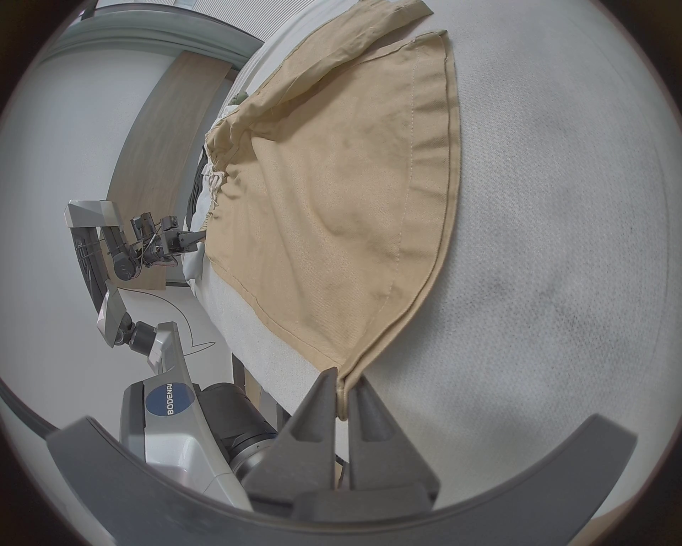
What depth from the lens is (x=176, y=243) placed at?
12.04 inches

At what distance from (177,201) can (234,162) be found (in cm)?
84.8

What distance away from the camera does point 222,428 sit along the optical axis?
0.196m

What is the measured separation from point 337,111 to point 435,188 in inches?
4.51

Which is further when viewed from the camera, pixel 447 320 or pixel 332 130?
pixel 332 130

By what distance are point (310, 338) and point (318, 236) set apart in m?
0.067

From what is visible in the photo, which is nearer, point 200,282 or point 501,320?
point 501,320

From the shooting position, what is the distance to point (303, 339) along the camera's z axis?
0.125 metres

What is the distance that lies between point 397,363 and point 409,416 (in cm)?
3.0

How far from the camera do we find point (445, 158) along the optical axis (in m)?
0.071

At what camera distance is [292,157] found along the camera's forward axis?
149mm

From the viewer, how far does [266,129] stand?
0.183 metres

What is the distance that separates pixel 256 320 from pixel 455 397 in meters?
0.197

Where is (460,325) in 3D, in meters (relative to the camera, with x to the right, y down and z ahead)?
(0.051, 0.021, 0.068)

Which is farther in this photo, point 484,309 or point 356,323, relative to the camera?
point 356,323

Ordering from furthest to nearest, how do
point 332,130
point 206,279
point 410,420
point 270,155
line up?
1. point 206,279
2. point 270,155
3. point 332,130
4. point 410,420

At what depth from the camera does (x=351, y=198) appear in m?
0.100

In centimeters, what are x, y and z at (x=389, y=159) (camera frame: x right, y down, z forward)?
(2.7, -6.3, 9.1)

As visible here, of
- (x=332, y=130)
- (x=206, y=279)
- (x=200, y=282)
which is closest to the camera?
(x=332, y=130)

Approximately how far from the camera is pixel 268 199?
16.9 cm

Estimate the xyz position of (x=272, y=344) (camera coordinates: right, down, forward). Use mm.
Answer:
(-67, 70, 171)

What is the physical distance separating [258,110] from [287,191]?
134 millimetres

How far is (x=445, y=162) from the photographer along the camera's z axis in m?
0.071
